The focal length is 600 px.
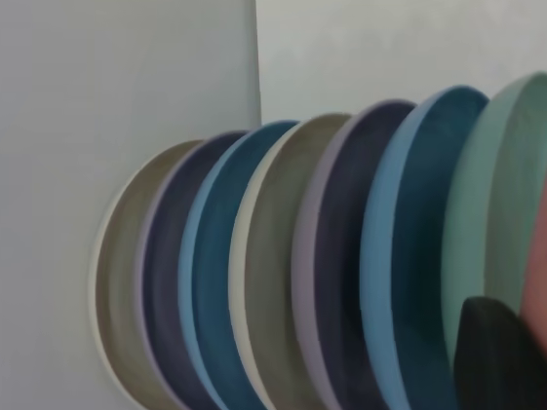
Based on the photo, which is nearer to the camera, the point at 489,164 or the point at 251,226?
the point at 489,164

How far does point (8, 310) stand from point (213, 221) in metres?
0.119

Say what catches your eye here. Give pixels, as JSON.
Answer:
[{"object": "teal-green plate", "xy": [506, 191]}]

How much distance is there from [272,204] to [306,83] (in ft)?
0.695

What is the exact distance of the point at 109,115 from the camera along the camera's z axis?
1.252 ft

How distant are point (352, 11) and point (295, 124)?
148 mm

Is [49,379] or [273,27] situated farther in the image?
[273,27]

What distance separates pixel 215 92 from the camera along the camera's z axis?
46.5 cm

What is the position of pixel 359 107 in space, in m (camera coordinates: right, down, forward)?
(0.067, -0.076, 0.465)

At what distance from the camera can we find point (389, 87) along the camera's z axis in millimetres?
450

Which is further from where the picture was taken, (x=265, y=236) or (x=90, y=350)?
(x=90, y=350)

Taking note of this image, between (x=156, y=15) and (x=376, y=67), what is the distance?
0.544 ft

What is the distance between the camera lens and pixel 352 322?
270 millimetres

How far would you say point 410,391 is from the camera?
0.244m

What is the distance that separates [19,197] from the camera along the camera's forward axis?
1.084 feet

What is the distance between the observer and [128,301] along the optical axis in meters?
0.357

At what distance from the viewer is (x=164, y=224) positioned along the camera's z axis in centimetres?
33.2

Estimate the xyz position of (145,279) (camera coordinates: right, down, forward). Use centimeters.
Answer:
(-6.8, 3.9, 31.9)
